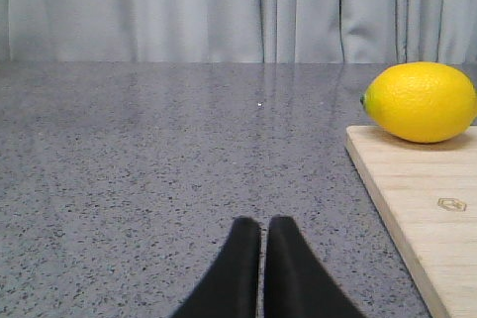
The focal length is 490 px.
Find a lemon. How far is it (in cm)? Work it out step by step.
Pixel: (423, 101)
Edges: (421, 61), (421, 143)
Size in the image = 143 - 61 = 82 px
True size ~ 6.4 cm
Distance from the camera = focal length * true size / size in the image = 490 * 6.4 / 82 = 38.2 cm
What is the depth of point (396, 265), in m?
0.276
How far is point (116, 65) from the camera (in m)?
0.696
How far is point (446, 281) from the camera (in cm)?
23.5
